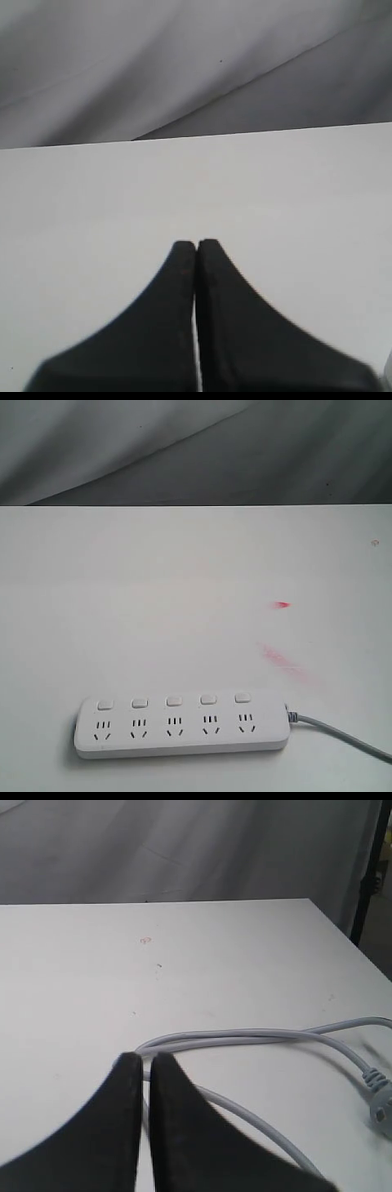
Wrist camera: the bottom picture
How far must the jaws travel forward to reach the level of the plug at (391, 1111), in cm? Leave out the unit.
15.5
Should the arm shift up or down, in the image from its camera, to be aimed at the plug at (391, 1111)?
down
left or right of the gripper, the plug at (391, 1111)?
right
